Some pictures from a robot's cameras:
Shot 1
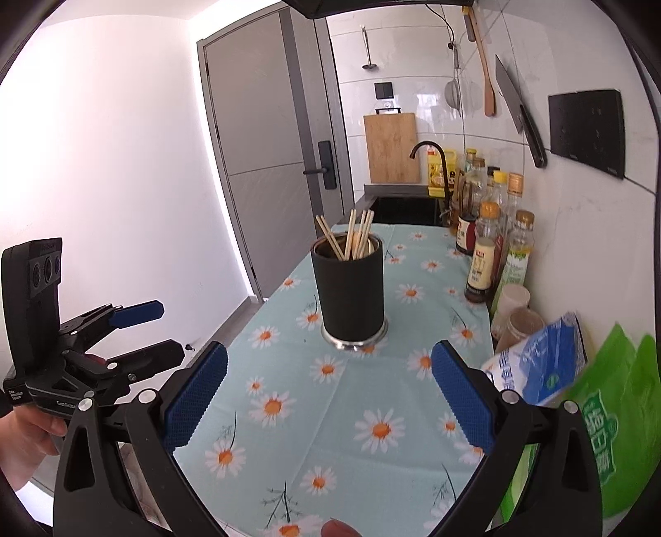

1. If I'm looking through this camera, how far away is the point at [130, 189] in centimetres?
About 101.6 cm.
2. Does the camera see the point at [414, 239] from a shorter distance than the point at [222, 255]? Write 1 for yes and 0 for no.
1
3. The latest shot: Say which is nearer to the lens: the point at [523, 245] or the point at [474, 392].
The point at [474, 392].
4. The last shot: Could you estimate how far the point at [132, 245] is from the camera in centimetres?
About 109.2 cm.
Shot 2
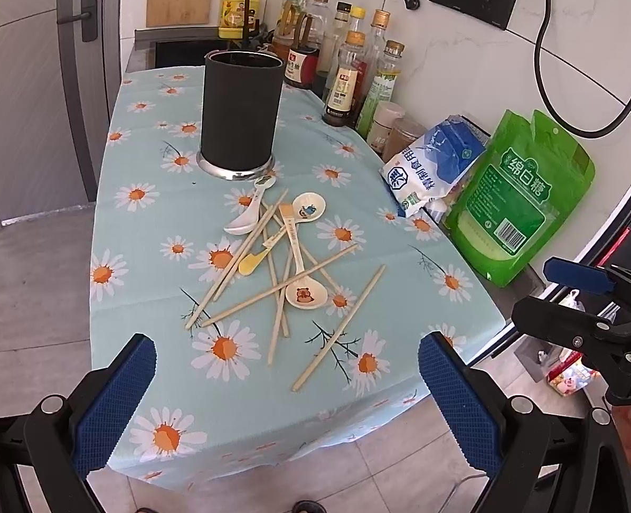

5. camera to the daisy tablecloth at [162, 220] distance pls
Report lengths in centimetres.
About 36.1 cm.
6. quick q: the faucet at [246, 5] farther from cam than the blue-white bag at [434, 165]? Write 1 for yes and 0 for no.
1
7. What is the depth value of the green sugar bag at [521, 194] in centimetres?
About 36.2 cm.
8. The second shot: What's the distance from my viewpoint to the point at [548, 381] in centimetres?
About 132.2 cm.
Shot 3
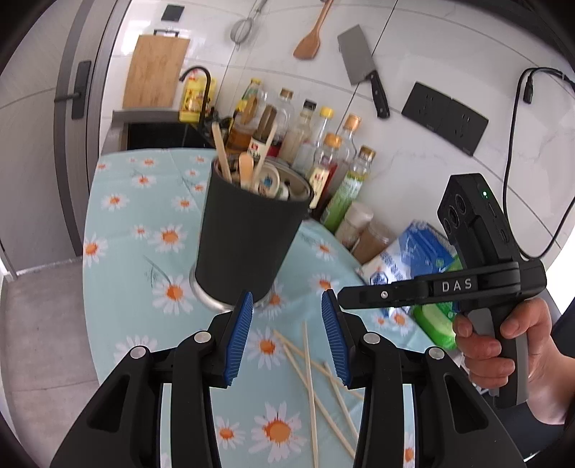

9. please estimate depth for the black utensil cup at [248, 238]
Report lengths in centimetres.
About 19.6 cm.
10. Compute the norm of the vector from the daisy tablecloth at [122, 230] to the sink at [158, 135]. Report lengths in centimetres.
About 78.2 cm.
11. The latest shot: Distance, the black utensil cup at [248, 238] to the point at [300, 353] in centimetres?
About 15.8 cm.
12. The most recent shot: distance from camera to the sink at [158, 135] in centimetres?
About 81.3 cm.
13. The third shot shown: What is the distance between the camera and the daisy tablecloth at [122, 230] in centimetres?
About 28.4 cm.
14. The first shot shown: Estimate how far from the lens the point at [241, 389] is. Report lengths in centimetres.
About 35.8 cm.
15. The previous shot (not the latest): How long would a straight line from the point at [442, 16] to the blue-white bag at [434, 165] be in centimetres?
About 27.6 cm.
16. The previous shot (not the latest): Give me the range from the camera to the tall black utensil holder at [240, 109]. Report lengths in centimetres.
About 37.2 cm.
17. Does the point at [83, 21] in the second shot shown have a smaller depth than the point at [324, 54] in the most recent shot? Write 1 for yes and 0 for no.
0
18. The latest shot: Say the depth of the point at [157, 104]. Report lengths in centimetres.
About 75.2 cm.
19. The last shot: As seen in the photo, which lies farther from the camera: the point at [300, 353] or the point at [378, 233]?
The point at [378, 233].
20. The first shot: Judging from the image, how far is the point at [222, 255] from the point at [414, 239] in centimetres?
About 147.6 cm.
